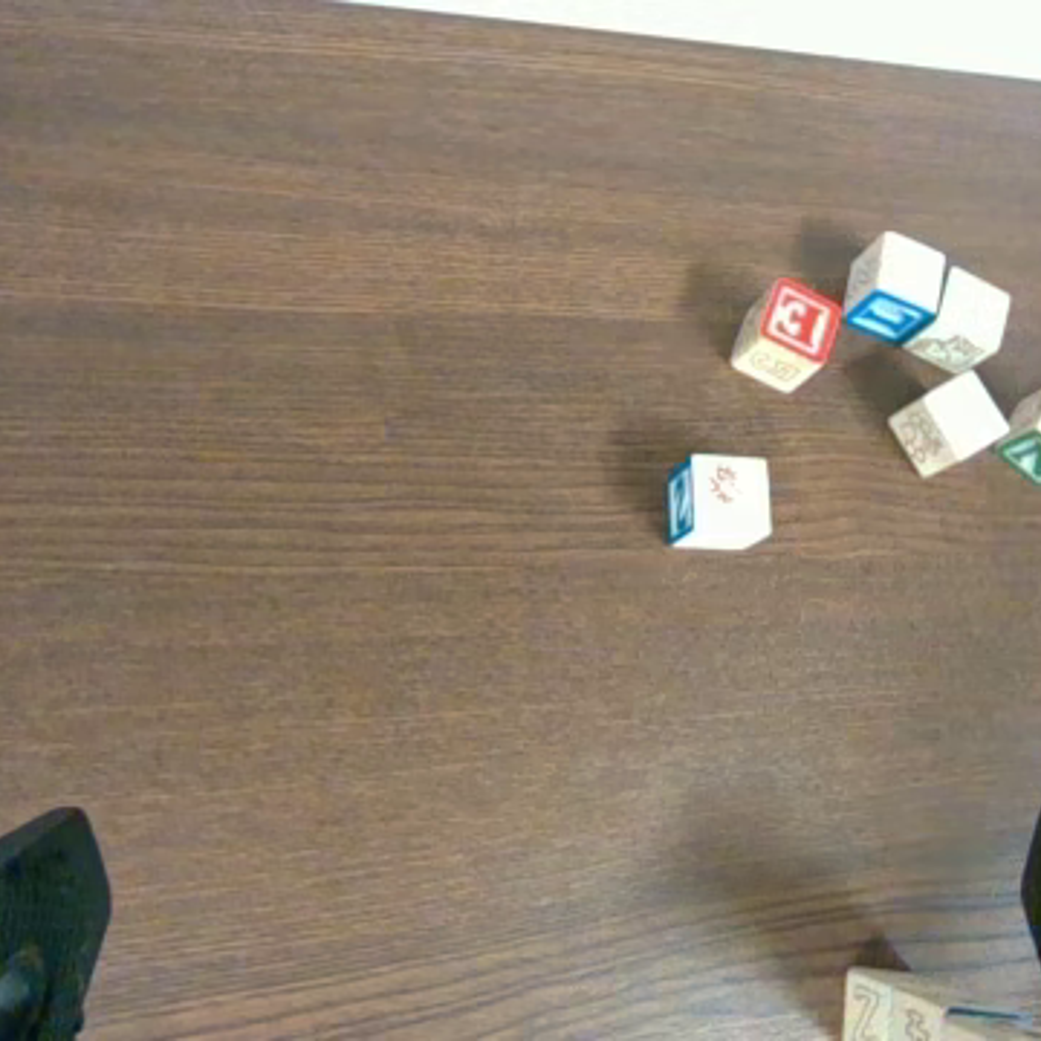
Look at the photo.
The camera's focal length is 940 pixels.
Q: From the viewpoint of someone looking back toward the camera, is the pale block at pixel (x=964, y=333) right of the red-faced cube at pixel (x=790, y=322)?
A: no
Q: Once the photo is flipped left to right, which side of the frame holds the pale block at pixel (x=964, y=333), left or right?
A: left
